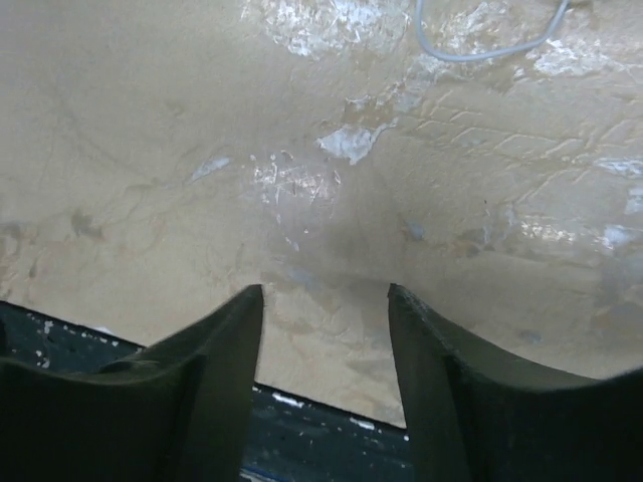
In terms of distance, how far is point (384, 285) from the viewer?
0.18 m

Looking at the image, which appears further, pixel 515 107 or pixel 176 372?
pixel 515 107

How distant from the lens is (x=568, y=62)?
13.8 cm

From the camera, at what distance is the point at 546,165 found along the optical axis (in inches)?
5.92

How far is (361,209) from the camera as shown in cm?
17.6

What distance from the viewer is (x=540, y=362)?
0.18 metres

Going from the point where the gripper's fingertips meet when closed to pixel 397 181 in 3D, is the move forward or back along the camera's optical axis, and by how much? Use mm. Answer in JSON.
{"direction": "forward", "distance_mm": 18}

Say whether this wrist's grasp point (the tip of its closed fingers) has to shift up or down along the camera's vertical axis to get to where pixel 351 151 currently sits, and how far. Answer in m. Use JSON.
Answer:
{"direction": "up", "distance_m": 0.059}

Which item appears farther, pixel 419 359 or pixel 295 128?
pixel 295 128

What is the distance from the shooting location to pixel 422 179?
165 mm

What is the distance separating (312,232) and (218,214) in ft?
0.16

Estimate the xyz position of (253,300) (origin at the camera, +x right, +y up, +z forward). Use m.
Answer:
(-0.025, -0.017, 0.128)

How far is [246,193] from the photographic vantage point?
18.9cm

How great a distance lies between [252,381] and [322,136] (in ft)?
0.34

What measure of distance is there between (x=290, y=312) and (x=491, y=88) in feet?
0.45

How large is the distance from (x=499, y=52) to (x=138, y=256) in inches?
7.89

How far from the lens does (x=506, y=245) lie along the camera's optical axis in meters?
0.16

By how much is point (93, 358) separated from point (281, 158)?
0.19 meters

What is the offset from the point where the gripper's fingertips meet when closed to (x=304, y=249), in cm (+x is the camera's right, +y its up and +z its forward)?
(-1.0, 1.7, 4.0)

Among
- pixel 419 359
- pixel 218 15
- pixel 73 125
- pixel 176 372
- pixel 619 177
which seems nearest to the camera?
pixel 176 372

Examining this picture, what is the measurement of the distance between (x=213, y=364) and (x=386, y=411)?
5.78 inches

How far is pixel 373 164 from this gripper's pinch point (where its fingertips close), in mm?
60

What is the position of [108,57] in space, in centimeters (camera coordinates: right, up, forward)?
(-10.5, 9.0, 18.6)

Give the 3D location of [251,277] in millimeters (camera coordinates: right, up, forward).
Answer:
(-40, -16, 203)

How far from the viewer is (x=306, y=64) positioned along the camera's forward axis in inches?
6.40

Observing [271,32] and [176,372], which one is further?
[271,32]

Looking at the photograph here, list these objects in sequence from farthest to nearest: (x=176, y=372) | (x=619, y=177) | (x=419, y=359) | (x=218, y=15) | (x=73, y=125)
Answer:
(x=73, y=125) > (x=218, y=15) > (x=619, y=177) > (x=419, y=359) > (x=176, y=372)
